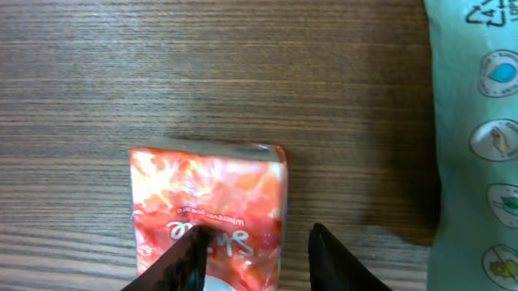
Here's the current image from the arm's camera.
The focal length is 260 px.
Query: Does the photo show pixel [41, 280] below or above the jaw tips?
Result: below
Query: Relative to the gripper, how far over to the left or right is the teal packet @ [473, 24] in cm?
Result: right: 6.2
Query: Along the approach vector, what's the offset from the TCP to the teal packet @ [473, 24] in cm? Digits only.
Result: 1.1
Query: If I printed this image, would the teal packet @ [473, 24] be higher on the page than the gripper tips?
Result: yes
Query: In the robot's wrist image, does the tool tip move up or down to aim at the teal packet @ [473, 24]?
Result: up
